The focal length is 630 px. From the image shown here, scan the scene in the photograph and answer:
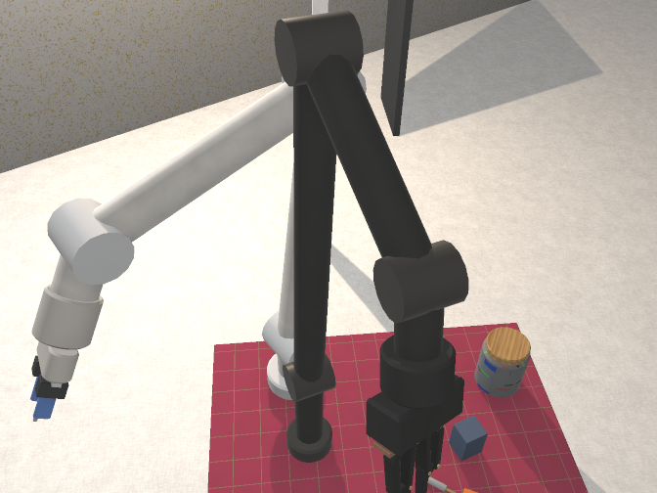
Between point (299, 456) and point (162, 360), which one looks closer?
point (299, 456)

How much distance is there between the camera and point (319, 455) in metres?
1.051

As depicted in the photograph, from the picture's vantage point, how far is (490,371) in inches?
44.19

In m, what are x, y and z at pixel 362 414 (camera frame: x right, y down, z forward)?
(0.061, 0.303, 1.134)

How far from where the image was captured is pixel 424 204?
106.40 inches

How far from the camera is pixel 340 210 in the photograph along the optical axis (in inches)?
104.87

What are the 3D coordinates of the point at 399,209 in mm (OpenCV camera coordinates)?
(61, -32, 540)

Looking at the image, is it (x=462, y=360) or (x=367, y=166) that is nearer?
(x=367, y=166)

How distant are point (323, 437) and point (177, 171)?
0.530m

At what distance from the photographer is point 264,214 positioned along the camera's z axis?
2637 millimetres

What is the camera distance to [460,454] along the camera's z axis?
1059mm

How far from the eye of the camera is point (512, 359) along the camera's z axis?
1.090 meters

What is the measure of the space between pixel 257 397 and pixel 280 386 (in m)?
0.054

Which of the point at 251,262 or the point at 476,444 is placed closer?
the point at 476,444

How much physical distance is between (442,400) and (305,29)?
13.88 inches

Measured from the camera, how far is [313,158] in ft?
2.095

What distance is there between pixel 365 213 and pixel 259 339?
1642 mm
